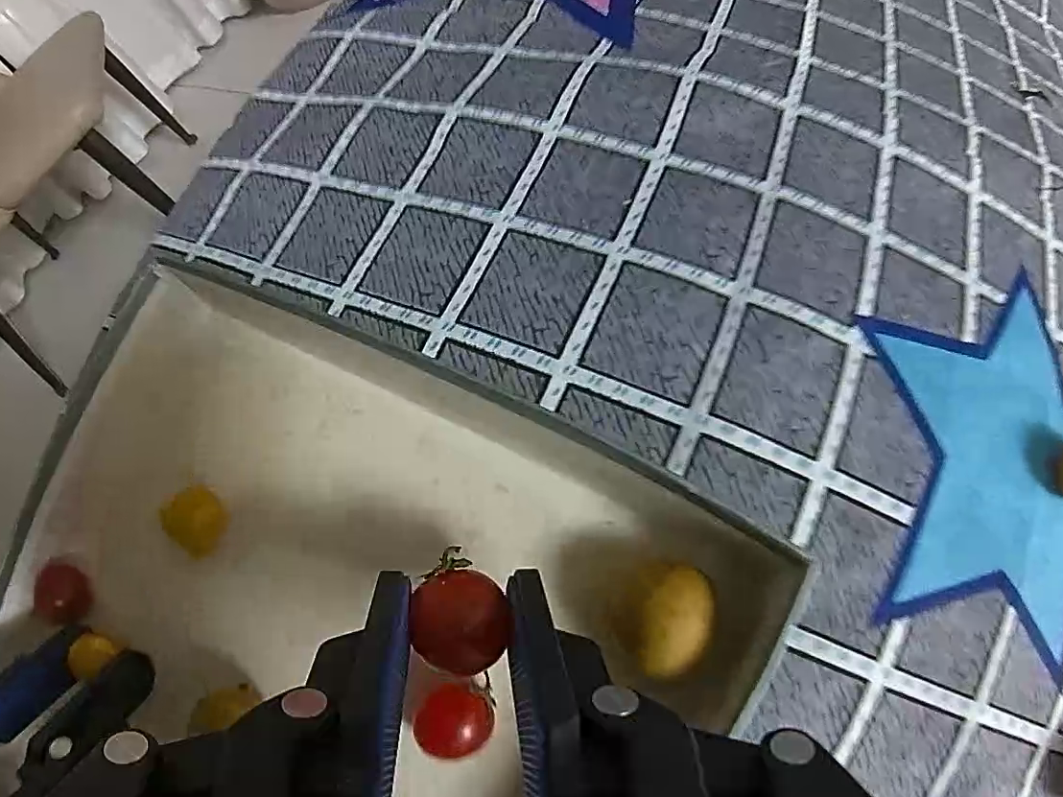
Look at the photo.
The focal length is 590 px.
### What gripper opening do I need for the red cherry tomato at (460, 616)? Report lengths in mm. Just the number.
21

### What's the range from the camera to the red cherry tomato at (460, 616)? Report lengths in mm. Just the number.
109

